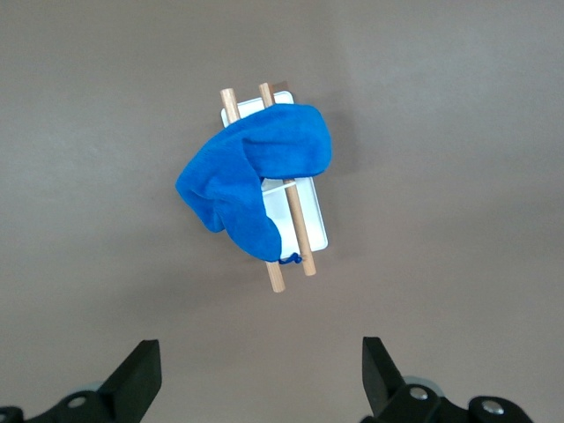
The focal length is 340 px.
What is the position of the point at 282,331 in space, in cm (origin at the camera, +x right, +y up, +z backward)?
(-0.4, -19.1, -55.8)

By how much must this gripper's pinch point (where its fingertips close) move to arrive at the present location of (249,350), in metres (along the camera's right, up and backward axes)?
(-0.048, -0.162, -0.402)

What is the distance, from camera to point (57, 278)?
552 millimetres

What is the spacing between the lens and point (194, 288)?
0.549m

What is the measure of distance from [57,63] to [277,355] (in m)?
0.559

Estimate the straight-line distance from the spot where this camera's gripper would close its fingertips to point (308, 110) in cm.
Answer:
30.0

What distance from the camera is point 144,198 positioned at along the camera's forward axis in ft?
1.723

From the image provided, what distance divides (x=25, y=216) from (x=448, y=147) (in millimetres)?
660

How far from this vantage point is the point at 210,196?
0.376 meters

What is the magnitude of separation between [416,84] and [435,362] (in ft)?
1.450

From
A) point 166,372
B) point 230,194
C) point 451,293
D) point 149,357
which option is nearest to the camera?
point 149,357

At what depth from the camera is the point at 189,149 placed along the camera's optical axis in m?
0.510

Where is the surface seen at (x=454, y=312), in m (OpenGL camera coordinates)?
(0.272, -0.156, -0.544)

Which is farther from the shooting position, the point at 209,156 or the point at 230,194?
the point at 230,194

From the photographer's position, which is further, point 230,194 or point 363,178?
point 363,178

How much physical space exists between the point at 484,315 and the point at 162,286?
519mm

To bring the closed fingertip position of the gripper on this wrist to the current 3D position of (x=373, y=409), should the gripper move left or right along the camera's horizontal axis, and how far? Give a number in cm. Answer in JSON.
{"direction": "right", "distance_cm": 4.4}

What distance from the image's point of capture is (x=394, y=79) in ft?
1.589

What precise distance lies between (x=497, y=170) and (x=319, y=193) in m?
0.266

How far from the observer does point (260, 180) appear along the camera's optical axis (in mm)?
378

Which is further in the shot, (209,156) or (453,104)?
(453,104)

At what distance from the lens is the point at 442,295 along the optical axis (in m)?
0.540

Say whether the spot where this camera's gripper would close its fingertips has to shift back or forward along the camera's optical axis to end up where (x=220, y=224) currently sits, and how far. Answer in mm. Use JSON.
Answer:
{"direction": "forward", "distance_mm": 261}

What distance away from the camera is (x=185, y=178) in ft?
1.192

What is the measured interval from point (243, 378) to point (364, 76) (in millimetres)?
517

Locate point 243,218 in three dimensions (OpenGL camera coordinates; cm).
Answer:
(-4.5, -0.4, -37.3)

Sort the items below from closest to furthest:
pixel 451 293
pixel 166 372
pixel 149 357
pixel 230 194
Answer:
pixel 149 357 → pixel 230 194 → pixel 451 293 → pixel 166 372
